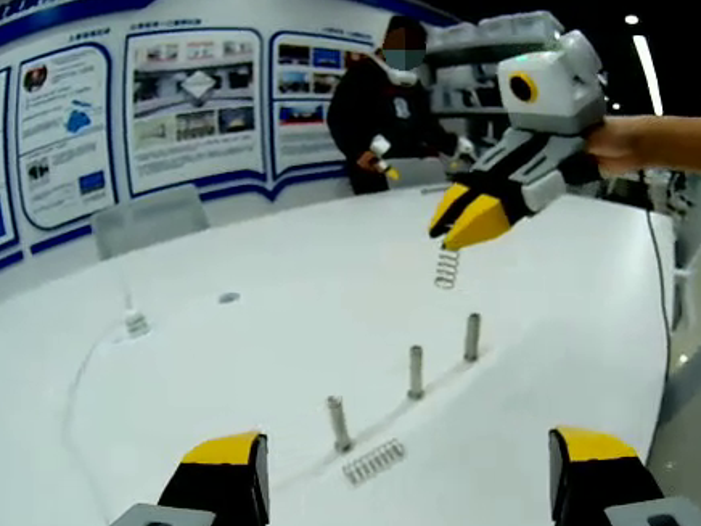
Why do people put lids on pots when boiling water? A lid traps heat so the water boils faster.
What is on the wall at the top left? Information posters with blue borders are on the wall.
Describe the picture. A gripper with yellow-tipped fingers holds a spring above a white table with three upright metal pins and another spring, while a person stands in the background near wall posters.
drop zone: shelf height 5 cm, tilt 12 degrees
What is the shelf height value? 5 cm
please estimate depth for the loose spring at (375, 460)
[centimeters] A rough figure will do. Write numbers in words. twenty-five centimetres
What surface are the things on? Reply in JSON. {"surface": "white tabletop"}
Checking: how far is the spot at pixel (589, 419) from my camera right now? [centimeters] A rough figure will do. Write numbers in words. twenty-four centimetres
